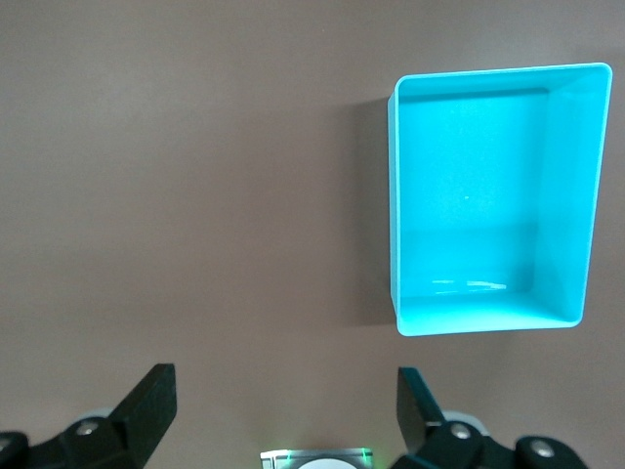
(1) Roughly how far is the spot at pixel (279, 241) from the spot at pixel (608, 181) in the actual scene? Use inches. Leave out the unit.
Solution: 19.2
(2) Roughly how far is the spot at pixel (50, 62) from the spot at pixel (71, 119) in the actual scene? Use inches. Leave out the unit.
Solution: 3.0
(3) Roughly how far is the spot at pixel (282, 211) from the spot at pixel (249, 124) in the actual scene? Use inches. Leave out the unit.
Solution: 5.2
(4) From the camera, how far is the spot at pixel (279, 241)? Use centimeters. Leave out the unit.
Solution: 57.0
